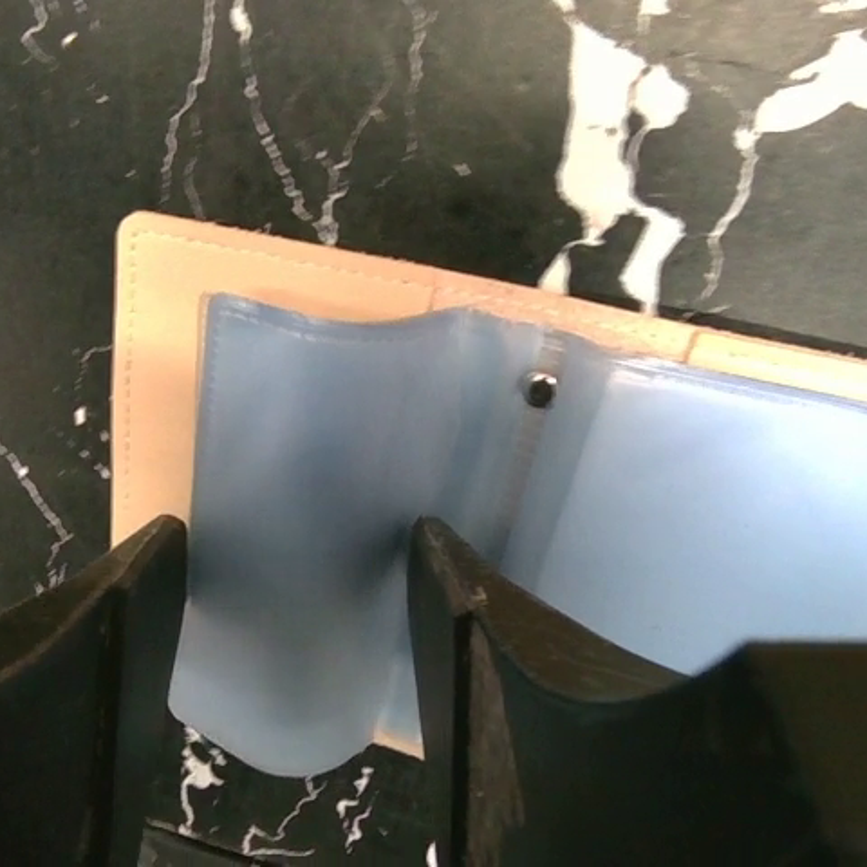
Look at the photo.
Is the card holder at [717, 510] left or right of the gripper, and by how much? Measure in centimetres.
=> right: 7.2 cm
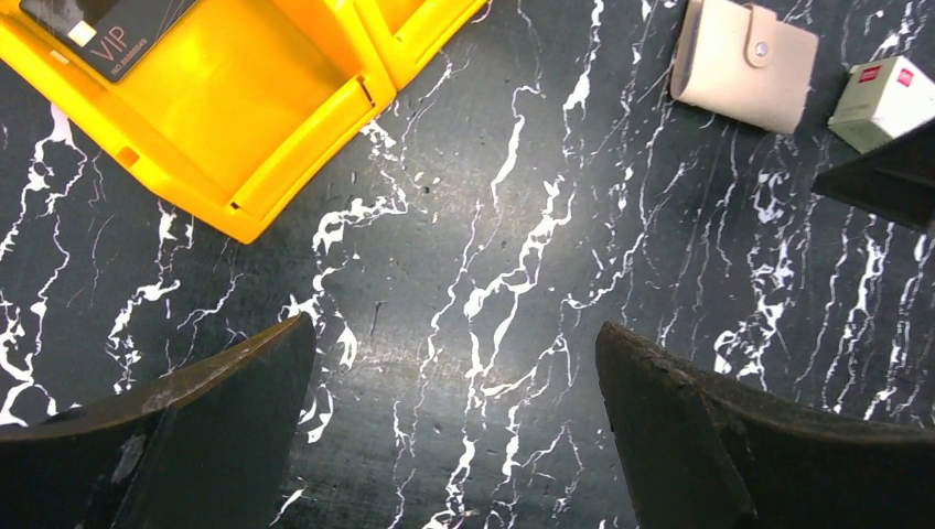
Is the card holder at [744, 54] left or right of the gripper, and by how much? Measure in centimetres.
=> right: 20.7 cm
